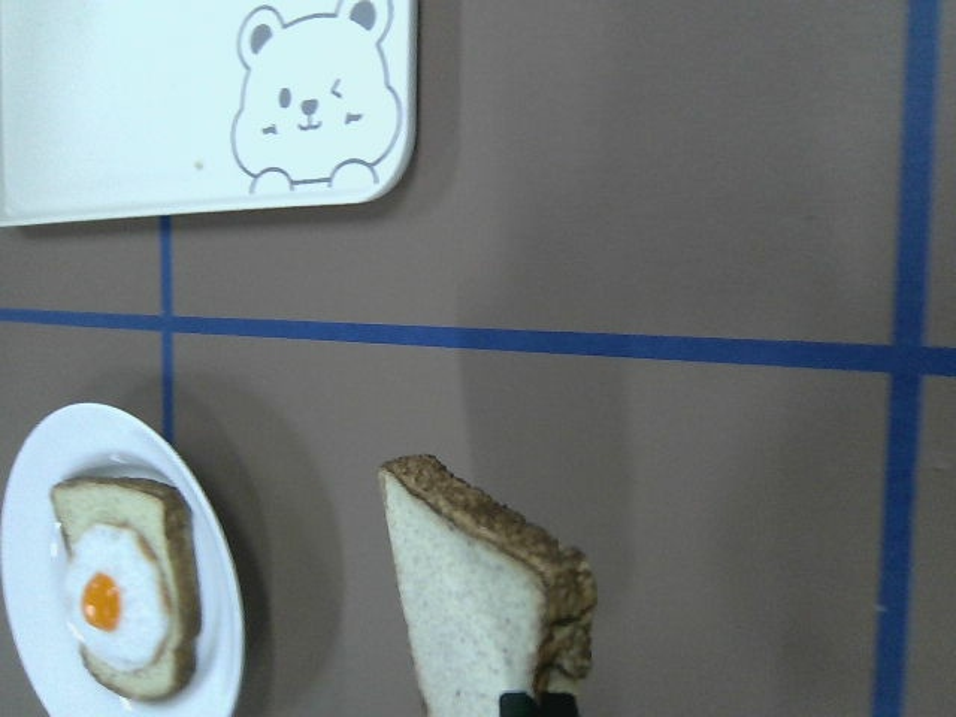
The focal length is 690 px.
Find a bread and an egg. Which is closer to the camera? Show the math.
Bread: pixel (499, 598), depth ~ 14.8 cm
Egg: pixel (117, 593), depth ~ 40.8 cm
Comparison: 14.8 < 40.8
Closer: bread
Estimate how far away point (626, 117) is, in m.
0.286
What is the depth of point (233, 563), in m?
0.399
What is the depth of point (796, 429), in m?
0.259
